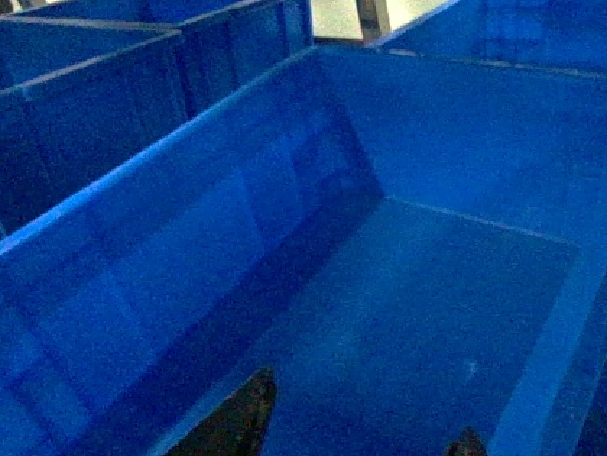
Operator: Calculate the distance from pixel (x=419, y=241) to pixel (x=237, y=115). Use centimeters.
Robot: 21 centimeters
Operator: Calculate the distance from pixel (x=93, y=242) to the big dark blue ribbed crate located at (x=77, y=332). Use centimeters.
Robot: 7 centimeters
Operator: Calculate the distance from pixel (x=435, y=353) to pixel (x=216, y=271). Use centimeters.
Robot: 21 centimeters
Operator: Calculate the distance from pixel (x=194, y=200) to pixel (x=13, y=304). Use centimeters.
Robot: 16 centimeters
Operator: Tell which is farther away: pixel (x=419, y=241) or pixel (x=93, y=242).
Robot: pixel (x=419, y=241)
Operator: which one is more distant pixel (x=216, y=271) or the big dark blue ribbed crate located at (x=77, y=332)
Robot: pixel (x=216, y=271)
